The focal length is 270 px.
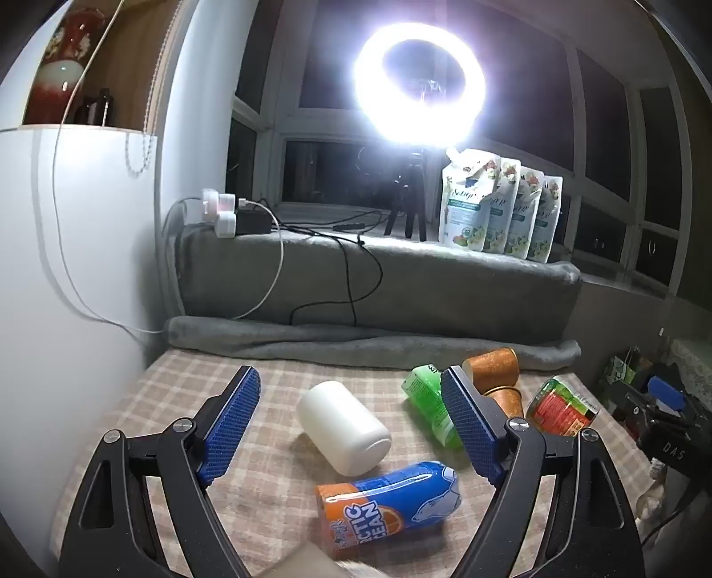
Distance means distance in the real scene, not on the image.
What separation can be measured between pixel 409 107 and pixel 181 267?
0.53 metres

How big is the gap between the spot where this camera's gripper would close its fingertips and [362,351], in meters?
0.32

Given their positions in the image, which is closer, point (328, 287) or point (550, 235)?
point (328, 287)

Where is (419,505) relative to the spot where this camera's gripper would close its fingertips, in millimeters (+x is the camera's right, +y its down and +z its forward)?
(57, 139, 42)

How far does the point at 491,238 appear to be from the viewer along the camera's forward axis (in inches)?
21.70

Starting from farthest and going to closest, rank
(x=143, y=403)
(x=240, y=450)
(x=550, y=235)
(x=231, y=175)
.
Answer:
(x=231, y=175)
(x=550, y=235)
(x=143, y=403)
(x=240, y=450)

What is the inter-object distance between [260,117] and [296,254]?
0.81 m

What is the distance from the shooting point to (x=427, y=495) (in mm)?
178

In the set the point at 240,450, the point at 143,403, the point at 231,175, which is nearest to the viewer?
the point at 240,450

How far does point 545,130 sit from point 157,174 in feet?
5.43

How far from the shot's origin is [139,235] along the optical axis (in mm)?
374

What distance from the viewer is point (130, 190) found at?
0.32 meters

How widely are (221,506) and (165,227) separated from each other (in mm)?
476

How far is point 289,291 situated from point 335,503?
34.9cm

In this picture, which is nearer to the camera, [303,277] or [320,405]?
[320,405]

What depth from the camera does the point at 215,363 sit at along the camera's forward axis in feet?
1.34

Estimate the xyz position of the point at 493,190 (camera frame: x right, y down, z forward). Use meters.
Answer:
(0.301, -0.224, 0.495)

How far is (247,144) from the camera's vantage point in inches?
36.52

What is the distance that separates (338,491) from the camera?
181mm

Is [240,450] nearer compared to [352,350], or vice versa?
[240,450]

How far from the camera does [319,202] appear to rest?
3.891ft

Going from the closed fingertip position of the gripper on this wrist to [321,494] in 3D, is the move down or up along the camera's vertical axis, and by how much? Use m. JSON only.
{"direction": "down", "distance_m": 0.124}

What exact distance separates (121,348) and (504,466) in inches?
20.38

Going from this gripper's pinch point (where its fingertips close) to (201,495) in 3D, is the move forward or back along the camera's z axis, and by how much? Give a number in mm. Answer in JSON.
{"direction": "back", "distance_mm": 86}

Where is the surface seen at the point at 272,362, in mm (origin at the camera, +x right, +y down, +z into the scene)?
(-132, 111, 435)

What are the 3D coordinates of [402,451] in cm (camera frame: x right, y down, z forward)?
(6.3, 19.2, 29.3)

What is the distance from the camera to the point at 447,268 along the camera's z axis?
44.5cm
